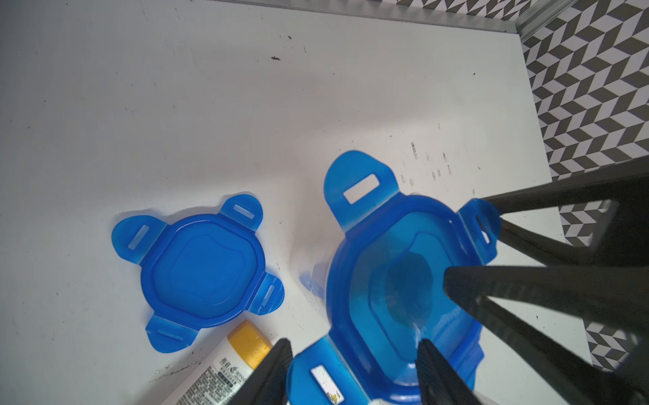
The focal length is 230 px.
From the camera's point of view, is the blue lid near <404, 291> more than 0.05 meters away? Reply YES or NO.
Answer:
YES
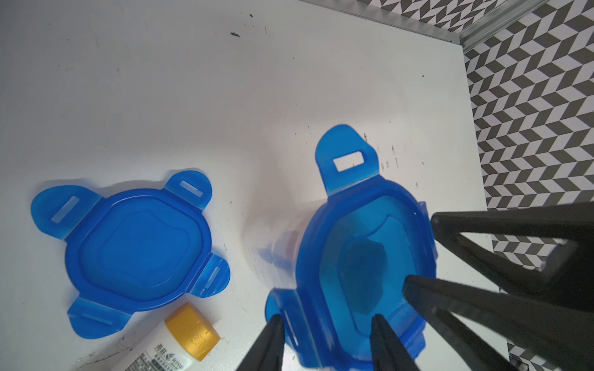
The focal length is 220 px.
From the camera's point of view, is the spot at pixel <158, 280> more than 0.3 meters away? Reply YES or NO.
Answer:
NO
